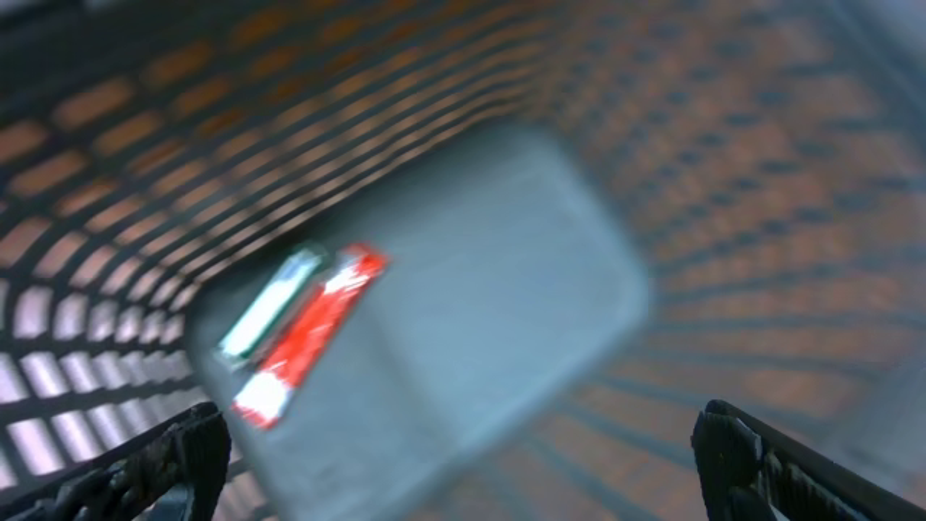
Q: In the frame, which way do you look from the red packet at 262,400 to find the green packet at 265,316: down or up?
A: up
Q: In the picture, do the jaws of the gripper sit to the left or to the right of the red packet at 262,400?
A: right
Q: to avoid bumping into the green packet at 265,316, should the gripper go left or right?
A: right
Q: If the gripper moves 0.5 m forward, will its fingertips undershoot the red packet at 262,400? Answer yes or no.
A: no
